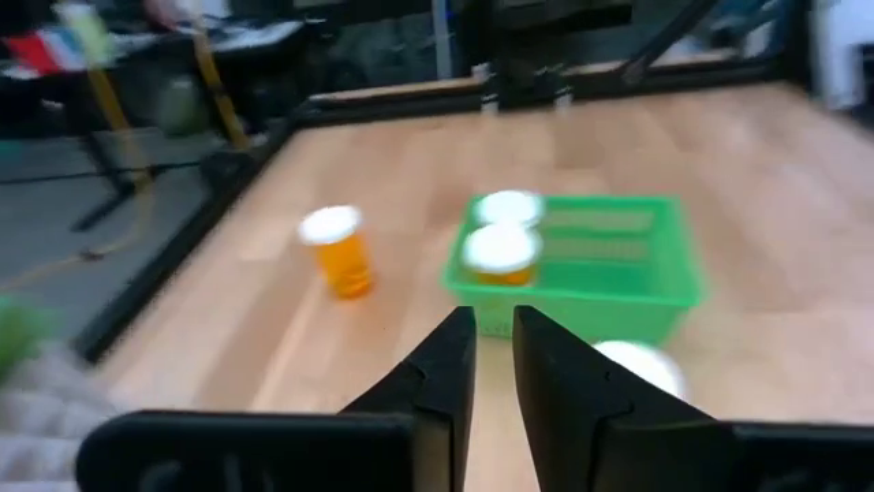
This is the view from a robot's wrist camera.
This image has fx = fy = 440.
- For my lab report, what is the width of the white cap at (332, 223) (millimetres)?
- 49 mm.
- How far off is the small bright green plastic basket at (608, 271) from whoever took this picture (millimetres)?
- 350 mm.
